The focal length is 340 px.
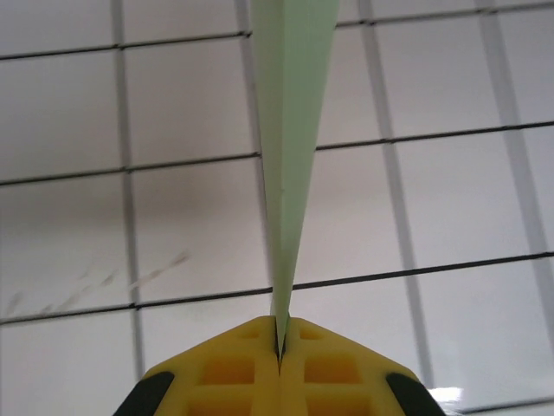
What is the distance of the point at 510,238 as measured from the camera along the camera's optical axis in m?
0.254

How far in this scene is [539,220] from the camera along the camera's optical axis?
25.6 centimetres

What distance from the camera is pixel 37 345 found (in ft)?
0.781

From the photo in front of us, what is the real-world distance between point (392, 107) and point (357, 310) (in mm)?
157

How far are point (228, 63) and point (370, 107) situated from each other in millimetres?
117

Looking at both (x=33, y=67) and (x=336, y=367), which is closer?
(x=336, y=367)

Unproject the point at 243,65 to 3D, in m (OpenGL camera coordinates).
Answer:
(-0.025, 0.113, -0.268)

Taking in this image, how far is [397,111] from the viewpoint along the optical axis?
0.870 feet

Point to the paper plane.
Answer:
(291, 130)

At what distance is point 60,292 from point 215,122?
6.57 inches

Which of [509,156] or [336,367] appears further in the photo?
[509,156]

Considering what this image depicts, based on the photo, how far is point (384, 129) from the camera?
0.263 m

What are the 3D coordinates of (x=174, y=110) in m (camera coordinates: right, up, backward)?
(-0.078, 0.076, -0.262)

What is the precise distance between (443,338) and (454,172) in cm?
12.2

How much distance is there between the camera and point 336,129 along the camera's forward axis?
0.861ft

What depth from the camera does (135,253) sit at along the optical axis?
0.248 m

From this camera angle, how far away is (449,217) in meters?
0.255
